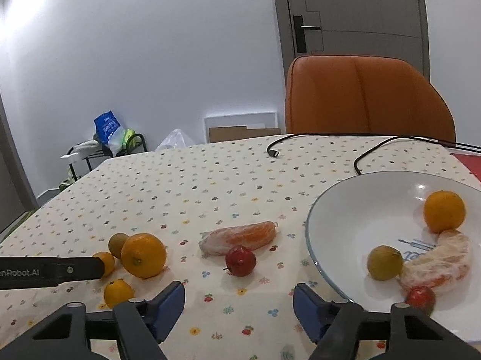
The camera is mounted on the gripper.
Would the green fruit near [384, 262] be right of centre in a horizontally flipped copy of this image?
no
Starting your eye at the green fruit near [384, 262] in the image and moving it to the small red fruit near [240, 260], does your gaze move right or left?
left
Should someone behind the camera, looking the same way, grab the white plate near [318, 242] with their left or right hand if they want to reach across their body?
left
